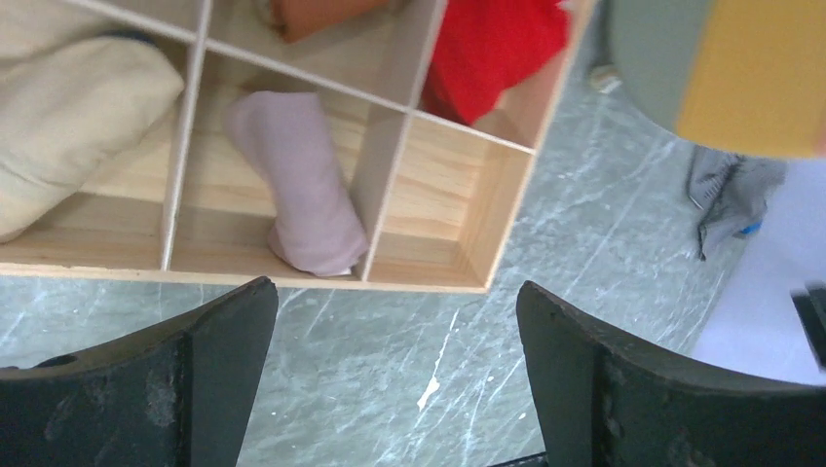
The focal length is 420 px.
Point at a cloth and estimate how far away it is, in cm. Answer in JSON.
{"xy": [277, 128], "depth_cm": 20.8}
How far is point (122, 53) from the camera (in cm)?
17.6
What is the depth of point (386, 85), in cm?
25.9
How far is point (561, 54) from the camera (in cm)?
28.9
